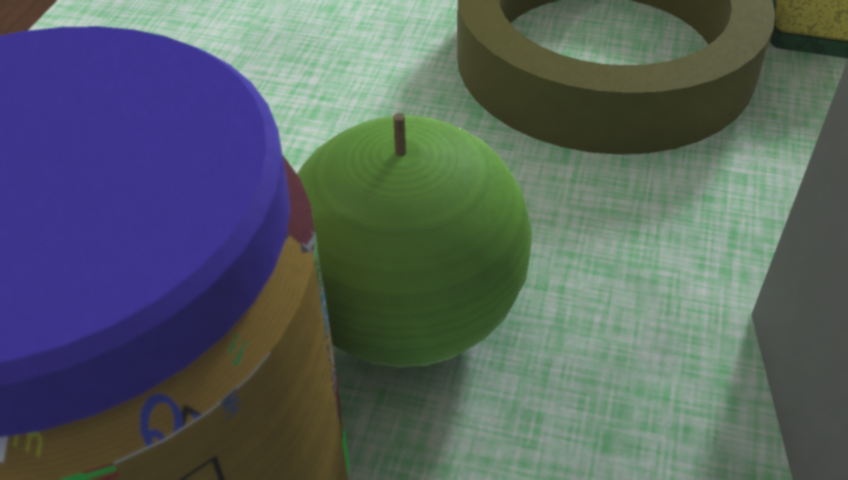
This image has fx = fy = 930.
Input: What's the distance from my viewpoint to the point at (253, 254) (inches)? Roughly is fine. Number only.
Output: 5
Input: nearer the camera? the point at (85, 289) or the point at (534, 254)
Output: point at (85, 289)
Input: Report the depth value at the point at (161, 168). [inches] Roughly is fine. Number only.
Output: 5
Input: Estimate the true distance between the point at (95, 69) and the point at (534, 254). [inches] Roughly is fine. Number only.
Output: 5
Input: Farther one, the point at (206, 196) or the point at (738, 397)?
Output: point at (738, 397)
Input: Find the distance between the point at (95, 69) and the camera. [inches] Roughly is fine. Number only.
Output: 6
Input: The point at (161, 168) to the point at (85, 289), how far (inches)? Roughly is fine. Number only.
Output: 1
